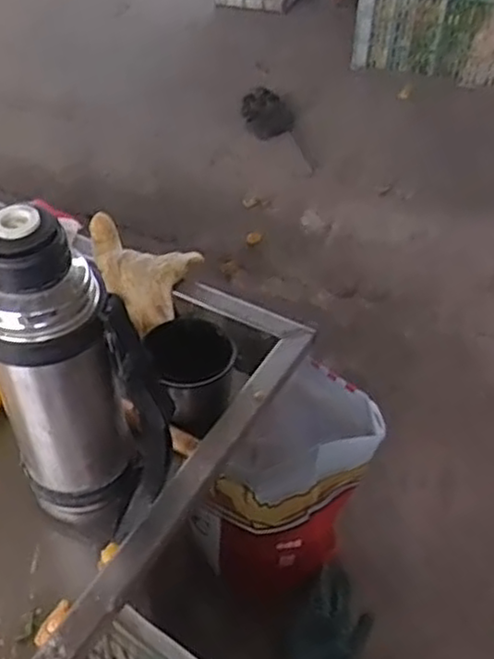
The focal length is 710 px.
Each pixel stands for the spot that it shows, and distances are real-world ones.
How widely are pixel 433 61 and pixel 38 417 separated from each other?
2.552m

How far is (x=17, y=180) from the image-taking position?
2.306 m

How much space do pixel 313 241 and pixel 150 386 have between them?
1358 mm

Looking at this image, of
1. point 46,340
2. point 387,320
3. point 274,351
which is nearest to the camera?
point 46,340

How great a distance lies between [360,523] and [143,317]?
460 mm

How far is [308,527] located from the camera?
103.4cm

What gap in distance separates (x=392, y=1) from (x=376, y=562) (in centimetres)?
222.9

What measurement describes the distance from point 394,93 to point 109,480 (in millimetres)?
2245

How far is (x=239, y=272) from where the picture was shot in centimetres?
205.0

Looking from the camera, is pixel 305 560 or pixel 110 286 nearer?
pixel 110 286

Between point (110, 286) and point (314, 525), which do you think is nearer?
point (110, 286)

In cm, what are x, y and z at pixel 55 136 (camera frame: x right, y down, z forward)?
(-60.7, -61.1, 221.7)

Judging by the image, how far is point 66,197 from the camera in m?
2.288

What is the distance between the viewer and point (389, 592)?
3.255 feet

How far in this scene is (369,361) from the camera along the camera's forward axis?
6.771 ft

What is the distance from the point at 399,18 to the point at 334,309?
1.293 metres

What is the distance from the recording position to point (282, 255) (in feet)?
6.457

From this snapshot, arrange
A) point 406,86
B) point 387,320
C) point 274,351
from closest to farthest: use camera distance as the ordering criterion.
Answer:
point 274,351, point 387,320, point 406,86

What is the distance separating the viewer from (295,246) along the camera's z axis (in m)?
1.941

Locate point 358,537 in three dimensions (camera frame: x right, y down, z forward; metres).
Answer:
(0.158, 0.297, 1.021)

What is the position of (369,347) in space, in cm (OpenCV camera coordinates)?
(34.4, 5.3, 204.4)

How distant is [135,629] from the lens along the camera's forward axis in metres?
0.684

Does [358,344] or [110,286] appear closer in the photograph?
[110,286]
